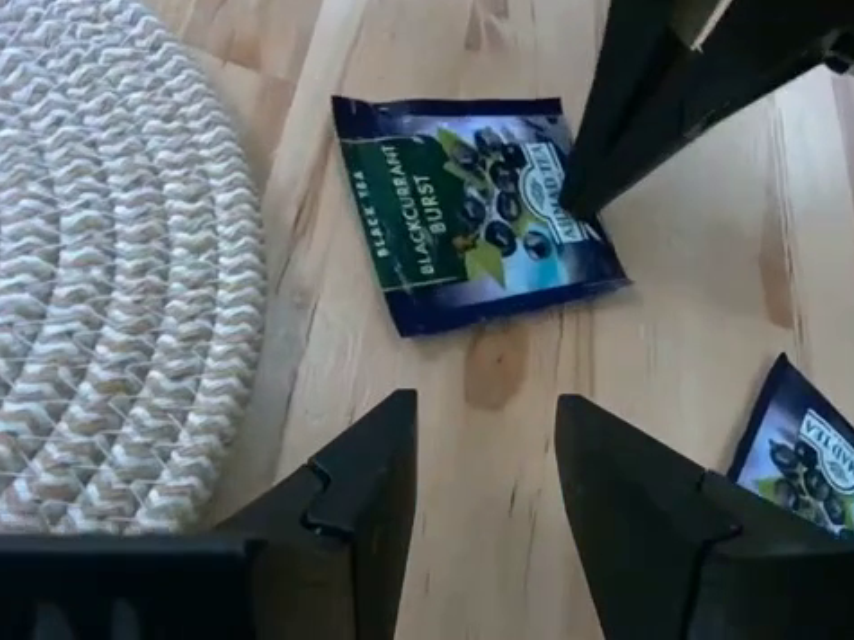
Query: Is the dark tea sachet at [484, 256] within a radius of 100 millimeters around the gripper fingertips?
Result: yes
